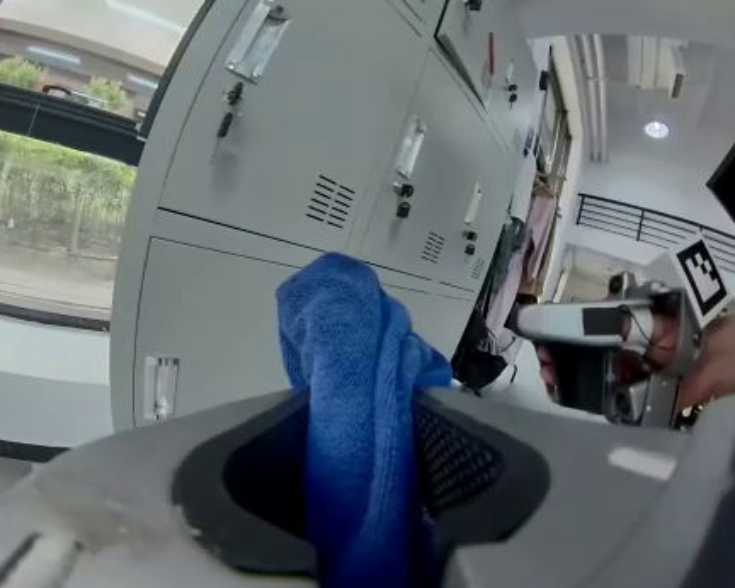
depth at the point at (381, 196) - 0.392 meters.
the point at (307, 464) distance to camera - 0.096 meters.
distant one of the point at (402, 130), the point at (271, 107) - The point at (402, 130).
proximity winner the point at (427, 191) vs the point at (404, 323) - The point at (404, 323).
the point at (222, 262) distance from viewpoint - 0.274 meters.
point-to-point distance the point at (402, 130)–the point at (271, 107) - 0.221 meters.
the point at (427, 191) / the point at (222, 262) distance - 0.382 meters.
